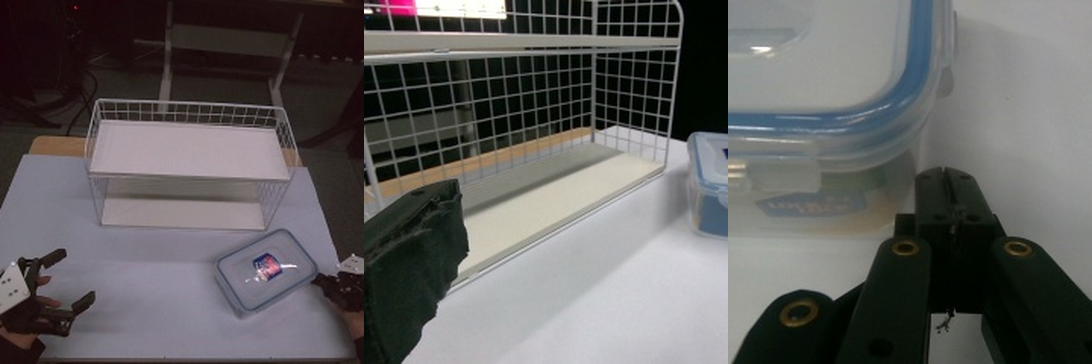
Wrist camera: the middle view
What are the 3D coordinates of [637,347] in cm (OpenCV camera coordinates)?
(6.5, 11.9, 22.7)

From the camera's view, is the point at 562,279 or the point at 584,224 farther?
the point at 584,224

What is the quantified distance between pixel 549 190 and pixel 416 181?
194 mm

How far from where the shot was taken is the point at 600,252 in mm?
330

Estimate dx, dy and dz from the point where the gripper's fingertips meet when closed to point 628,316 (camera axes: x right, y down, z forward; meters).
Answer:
(0.040, 0.099, 0.142)

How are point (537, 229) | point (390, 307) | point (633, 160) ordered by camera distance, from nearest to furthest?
point (390, 307) < point (537, 229) < point (633, 160)

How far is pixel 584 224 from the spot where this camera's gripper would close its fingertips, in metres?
0.270

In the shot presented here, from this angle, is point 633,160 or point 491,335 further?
point 633,160

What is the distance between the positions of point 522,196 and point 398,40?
0.242 meters

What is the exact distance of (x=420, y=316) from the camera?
0.077 meters

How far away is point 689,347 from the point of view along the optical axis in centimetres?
22.2

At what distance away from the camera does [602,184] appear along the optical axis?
446mm

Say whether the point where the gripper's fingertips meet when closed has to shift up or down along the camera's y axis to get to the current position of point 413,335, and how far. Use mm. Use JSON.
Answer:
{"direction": "down", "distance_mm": 25}

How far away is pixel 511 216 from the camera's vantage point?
382 mm

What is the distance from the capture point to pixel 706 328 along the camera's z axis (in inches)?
9.27

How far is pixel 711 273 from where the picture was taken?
28.9 cm

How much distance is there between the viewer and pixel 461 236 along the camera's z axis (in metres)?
0.094

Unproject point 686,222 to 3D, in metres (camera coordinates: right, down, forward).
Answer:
(0.166, 0.048, 0.371)

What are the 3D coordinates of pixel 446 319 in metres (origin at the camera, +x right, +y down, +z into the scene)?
(-0.075, 0.106, 0.266)

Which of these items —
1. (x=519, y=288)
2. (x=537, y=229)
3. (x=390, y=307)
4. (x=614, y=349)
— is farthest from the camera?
(x=537, y=229)

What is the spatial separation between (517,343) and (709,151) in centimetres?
32.1

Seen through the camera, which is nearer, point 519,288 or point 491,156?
point 519,288

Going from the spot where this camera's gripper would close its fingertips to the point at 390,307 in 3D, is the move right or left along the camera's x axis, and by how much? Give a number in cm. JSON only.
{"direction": "left", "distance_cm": 5.5}

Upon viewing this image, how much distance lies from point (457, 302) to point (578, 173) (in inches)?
10.14

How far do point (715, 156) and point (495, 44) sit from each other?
0.926ft

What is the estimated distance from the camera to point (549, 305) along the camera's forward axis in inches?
10.63

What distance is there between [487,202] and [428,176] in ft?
0.444
